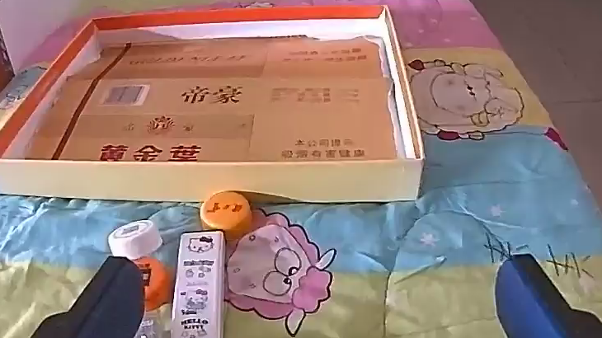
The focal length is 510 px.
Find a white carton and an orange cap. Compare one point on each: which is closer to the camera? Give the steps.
White carton: pixel (202, 259), depth ≈ 26.3 cm
Orange cap: pixel (225, 210), depth ≈ 29.0 cm
Compare the depths: 26.3 < 29.0
Closer to the camera: white carton
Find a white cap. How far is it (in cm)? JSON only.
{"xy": [133, 240], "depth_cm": 26.1}
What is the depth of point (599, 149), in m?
1.17
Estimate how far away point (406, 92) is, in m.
0.36
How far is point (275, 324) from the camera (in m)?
0.24
